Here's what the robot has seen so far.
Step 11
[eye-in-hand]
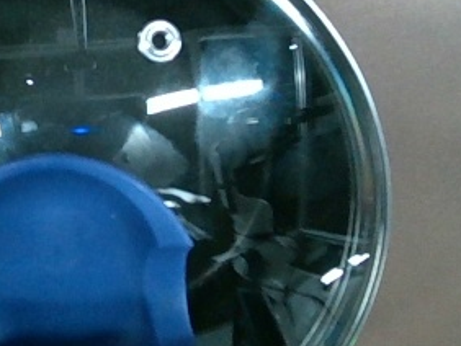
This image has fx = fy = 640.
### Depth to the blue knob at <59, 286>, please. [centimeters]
The camera sees the blue knob at <59, 286> at a depth of 13.1 centimeters.

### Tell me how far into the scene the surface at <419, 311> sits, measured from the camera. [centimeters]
The picture puts the surface at <419, 311> at a depth of 29.7 centimeters.

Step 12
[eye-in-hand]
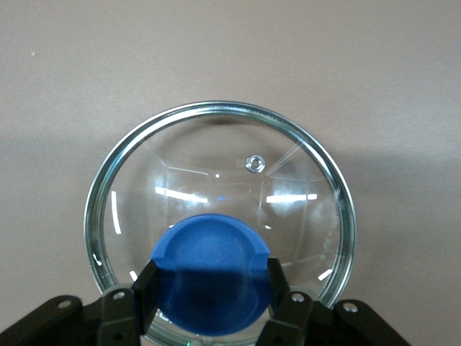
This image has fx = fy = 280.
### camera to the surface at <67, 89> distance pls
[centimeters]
The surface at <67, 89> is at a depth of 20.6 centimeters.

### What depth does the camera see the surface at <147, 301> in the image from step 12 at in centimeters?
In camera coordinates, the surface at <147, 301> in the image from step 12 has a depth of 12.7 centimeters.

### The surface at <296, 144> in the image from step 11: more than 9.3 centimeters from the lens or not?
yes

